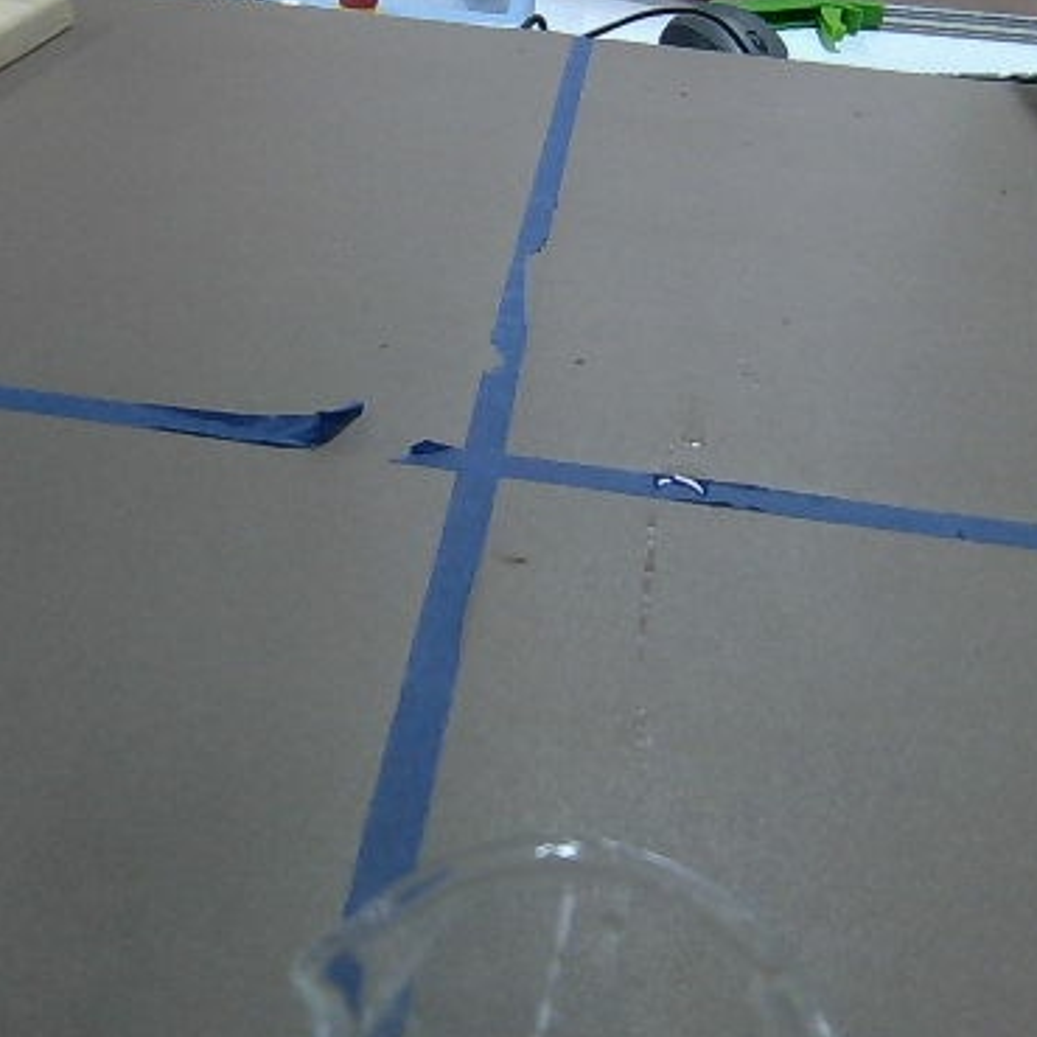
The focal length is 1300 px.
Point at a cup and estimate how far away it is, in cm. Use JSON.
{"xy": [542, 999], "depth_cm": 19.2}
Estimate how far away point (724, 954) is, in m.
0.20
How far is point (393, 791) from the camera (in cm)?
22.4
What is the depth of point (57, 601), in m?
0.26
